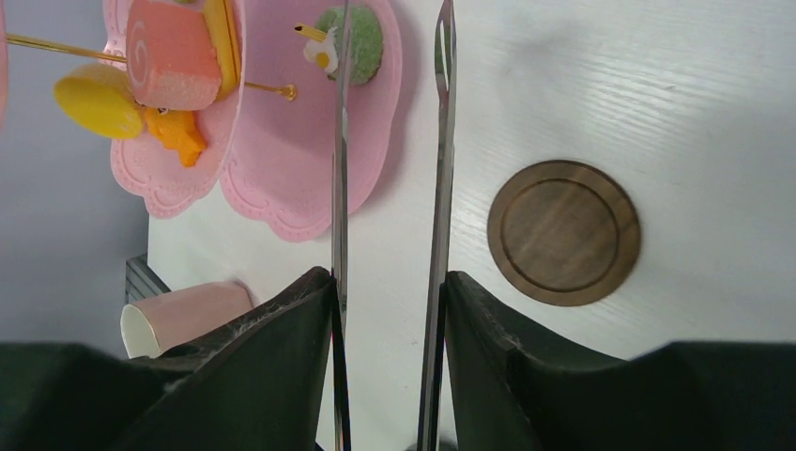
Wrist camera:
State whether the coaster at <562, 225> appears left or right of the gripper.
Right.
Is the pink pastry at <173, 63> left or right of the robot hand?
Left.
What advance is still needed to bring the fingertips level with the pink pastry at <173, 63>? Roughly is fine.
12 cm.
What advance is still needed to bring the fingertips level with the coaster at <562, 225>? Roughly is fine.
7 cm.
